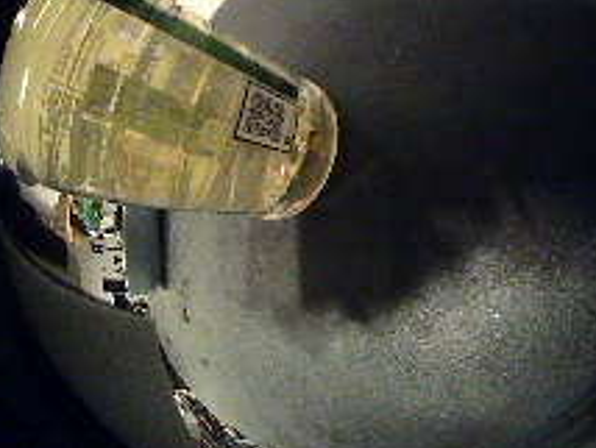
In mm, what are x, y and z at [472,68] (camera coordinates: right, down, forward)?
(67, -59, 50)

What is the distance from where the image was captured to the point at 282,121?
8.1cm

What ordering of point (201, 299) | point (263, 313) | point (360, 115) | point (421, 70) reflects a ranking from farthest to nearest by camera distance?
point (201, 299)
point (263, 313)
point (360, 115)
point (421, 70)

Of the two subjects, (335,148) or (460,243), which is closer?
(460,243)

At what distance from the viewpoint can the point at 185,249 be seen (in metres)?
0.248

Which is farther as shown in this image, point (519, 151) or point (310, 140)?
point (310, 140)

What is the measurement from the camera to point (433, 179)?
6.9 cm

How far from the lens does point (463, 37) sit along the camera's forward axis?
4.8cm

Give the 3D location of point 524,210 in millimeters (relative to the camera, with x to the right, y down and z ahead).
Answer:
(72, 2, 46)

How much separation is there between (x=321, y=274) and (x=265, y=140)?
0.067 meters

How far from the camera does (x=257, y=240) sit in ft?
0.472

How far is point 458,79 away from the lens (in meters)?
0.055

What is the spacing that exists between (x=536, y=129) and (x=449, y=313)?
7.5cm

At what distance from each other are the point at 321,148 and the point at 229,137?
0.043 metres

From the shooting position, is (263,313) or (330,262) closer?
(330,262)

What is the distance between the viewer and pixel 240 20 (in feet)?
0.754

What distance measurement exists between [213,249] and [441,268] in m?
0.174

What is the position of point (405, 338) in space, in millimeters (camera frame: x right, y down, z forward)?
(39, 50, 80)

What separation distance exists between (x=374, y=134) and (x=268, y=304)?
0.116 metres

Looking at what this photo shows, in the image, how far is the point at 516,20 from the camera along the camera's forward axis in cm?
2.8

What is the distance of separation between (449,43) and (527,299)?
11.2 centimetres

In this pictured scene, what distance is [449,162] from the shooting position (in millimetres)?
64

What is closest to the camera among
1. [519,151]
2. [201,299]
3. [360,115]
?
[519,151]
